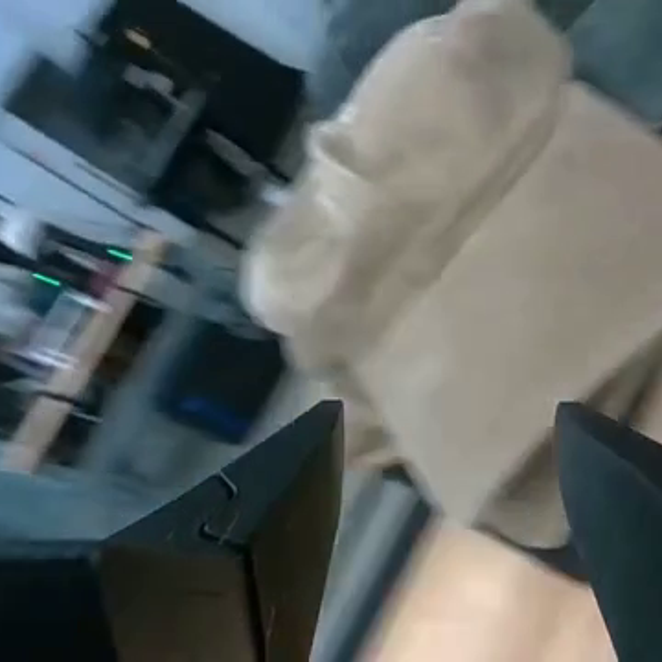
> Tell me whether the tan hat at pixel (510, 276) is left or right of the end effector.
right
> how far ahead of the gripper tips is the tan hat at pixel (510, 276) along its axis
0.107 m
